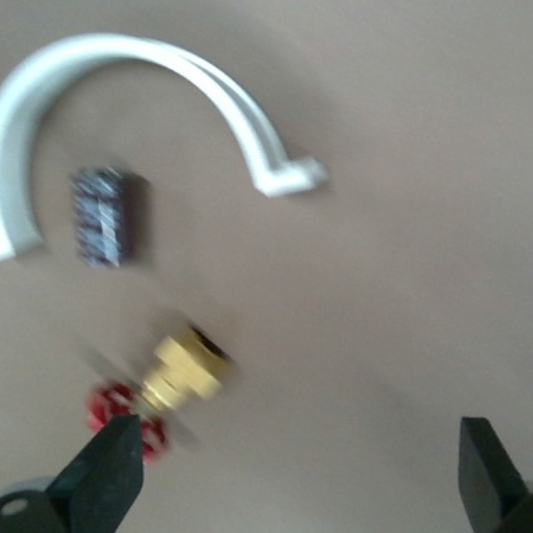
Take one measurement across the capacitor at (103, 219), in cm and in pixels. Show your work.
Real size: about 5.1 cm
Edges: (101, 167), (105, 266)
Apparent size = sqrt((105 - 101)^2 + (266 - 167)^2) = 99 px
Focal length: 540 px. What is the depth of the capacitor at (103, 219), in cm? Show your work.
Distance = focal length * real size / apparent size = 540 * 5.1 / 99 = 27.8 cm
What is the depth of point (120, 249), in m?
0.278
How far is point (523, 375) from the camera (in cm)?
28.9
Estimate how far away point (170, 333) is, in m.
0.317
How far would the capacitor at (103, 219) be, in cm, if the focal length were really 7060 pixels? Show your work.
Distance = focal length * real size / apparent size = 7060 * 5.1 / 99 = 363.7 cm
